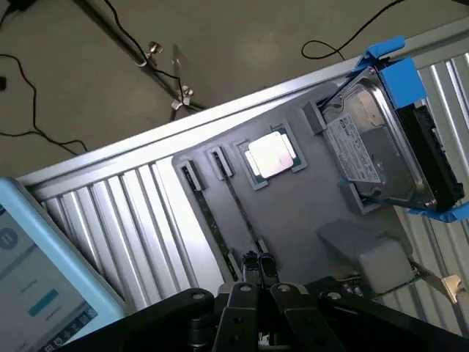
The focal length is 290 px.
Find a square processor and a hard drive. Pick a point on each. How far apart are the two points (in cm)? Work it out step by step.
Square processor: pixel (269, 157), depth ≈ 30.9 cm
Hard drive: pixel (386, 148), depth ≈ 19.1 cm
Offset across the image ≈ 6.4 cm
Depth offset = 30.9 − 19.1 = 11.8 cm
Straight-line distance = √(offset across the image² + depth offset²) = √(6.4² + 11.8²) = 13.4 cm
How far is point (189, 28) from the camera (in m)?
1.202
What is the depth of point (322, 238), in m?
0.300
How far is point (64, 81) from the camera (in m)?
1.197
